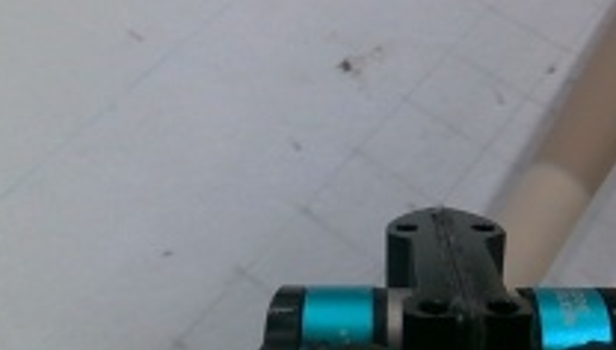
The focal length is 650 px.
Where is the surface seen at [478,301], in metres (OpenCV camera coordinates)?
(0.019, 0.014, 0.070)

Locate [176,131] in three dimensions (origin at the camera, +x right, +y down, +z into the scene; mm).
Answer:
(-32, -10, 162)

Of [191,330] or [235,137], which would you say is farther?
[235,137]

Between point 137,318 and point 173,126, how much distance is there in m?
0.049

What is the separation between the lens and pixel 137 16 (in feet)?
0.604

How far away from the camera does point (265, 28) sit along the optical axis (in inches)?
7.03

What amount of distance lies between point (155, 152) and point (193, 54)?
0.102 ft

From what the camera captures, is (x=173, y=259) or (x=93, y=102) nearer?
(x=173, y=259)

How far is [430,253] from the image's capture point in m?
0.081

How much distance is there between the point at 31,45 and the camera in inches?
7.14

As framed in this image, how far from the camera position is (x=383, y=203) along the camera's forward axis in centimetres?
14.6

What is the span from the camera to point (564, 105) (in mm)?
150

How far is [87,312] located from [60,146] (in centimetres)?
4.5

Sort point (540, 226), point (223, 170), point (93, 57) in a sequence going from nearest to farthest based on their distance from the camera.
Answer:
1. point (540, 226)
2. point (223, 170)
3. point (93, 57)

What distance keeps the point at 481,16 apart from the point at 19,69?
0.122 meters

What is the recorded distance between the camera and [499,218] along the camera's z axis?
0.445 ft

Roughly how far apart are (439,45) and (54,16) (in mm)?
104

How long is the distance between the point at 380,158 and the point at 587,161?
4.7 cm

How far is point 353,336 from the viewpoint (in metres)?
0.071

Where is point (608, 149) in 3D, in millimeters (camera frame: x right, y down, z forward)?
(68, -6, 141)

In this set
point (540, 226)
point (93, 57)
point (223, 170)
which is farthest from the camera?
point (93, 57)

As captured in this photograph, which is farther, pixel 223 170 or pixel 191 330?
pixel 223 170

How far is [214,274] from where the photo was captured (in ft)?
0.462
